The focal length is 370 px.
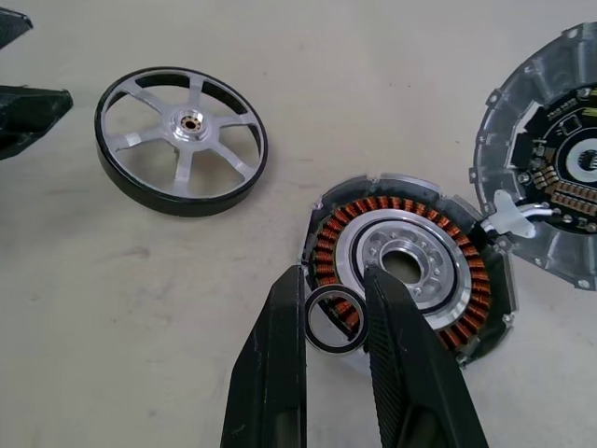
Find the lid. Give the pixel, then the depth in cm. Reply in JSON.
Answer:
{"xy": [546, 200], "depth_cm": 14.6}

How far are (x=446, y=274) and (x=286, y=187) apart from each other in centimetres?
9.0

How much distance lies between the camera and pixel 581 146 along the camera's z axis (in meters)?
0.13

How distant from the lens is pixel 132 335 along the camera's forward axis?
0.467 ft

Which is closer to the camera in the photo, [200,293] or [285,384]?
[285,384]

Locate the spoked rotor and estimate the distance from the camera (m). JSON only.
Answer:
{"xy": [182, 140], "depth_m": 0.177}

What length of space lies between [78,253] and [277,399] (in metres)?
0.14

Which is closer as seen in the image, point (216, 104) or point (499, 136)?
point (499, 136)

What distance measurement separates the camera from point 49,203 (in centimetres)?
17.6

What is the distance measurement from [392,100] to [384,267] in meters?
0.14

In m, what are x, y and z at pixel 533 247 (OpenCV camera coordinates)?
(0.097, 0.011, 0.148)

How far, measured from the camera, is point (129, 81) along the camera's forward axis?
0.587 ft

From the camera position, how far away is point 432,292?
147 mm

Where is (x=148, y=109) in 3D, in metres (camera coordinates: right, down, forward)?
(-0.088, -0.067, 0.222)

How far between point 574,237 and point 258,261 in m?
0.12

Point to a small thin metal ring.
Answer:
[333,320]

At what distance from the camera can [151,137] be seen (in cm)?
17.2

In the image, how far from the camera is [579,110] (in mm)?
134

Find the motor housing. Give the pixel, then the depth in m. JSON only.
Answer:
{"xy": [485, 327], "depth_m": 0.142}

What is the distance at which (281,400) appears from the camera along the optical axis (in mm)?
60
